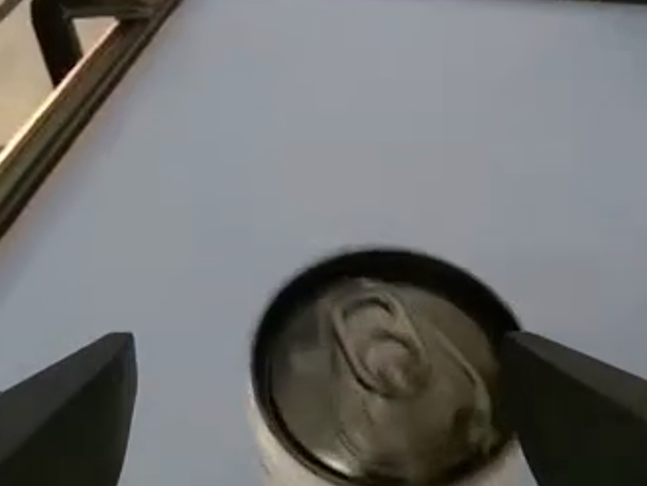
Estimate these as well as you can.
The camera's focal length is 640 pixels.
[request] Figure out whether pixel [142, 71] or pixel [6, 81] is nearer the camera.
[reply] Pixel [142, 71].
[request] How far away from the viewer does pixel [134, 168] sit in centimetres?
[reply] ~40.7 cm.
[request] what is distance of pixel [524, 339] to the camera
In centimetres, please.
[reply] ~10.4 cm.
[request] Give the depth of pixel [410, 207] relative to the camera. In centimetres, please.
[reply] ~38.3 cm.
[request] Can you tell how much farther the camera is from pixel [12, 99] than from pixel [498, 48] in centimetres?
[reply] ~131.9 cm.
